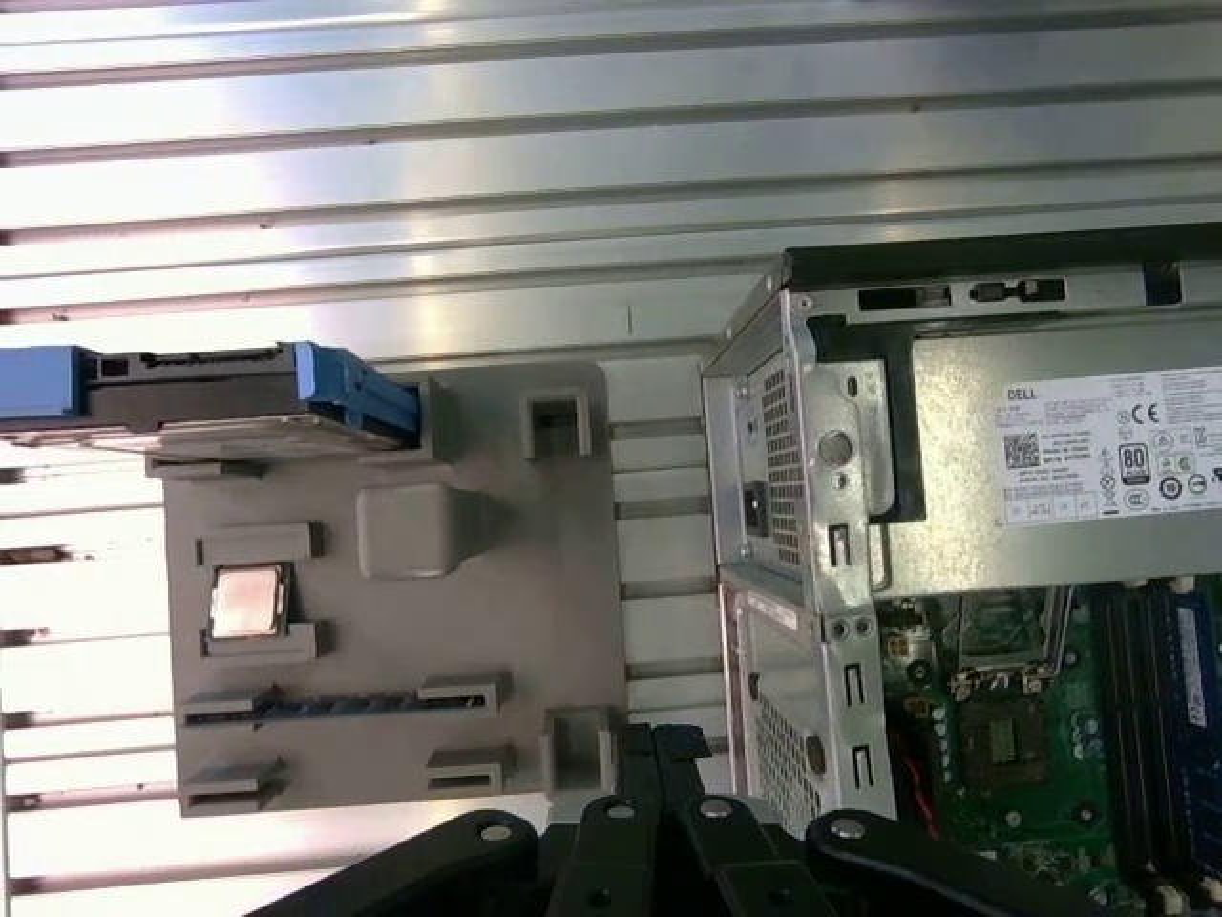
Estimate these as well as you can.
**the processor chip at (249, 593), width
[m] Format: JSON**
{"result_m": 0.034}

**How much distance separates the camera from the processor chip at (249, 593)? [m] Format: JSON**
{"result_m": 0.356}

